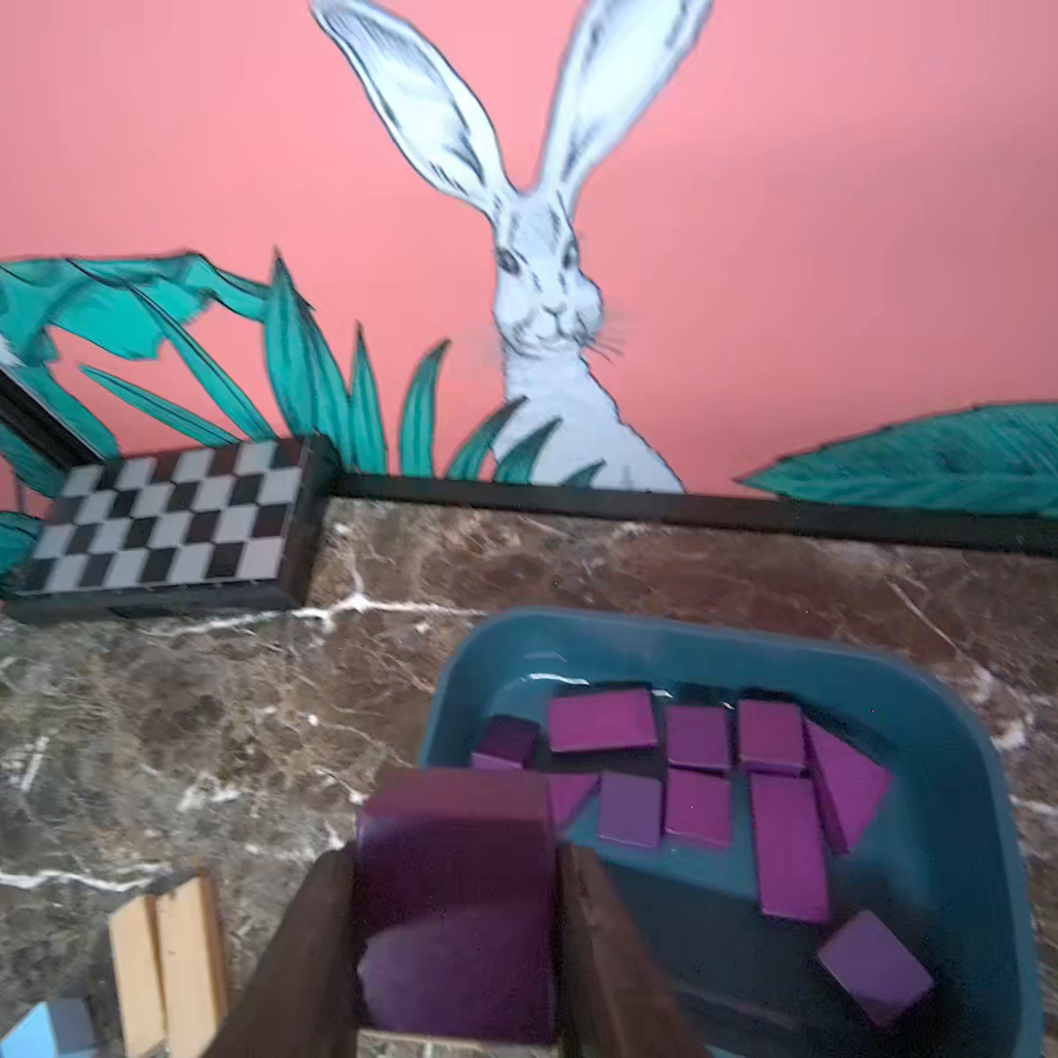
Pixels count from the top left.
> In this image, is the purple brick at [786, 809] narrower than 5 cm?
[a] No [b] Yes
b
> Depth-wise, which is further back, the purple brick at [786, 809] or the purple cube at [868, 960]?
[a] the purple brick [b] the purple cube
a
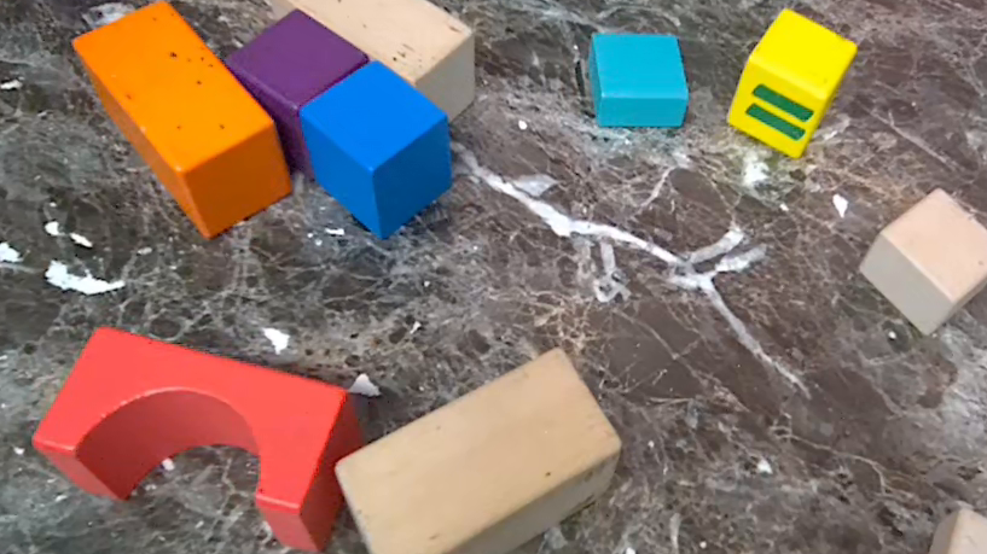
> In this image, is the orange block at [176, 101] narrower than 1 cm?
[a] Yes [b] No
b
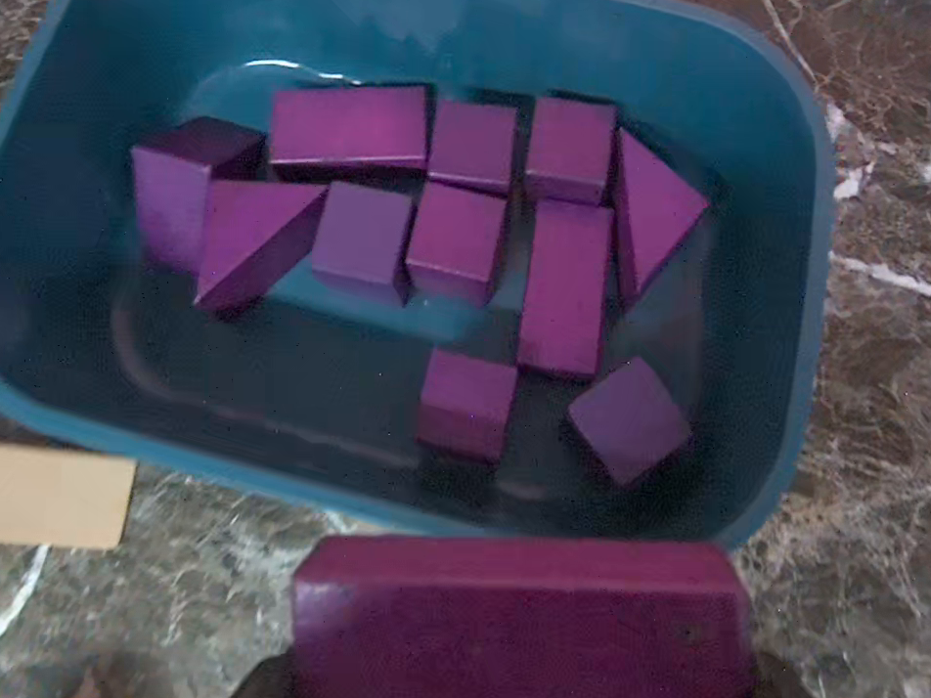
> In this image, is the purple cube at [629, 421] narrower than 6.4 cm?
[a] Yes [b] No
a
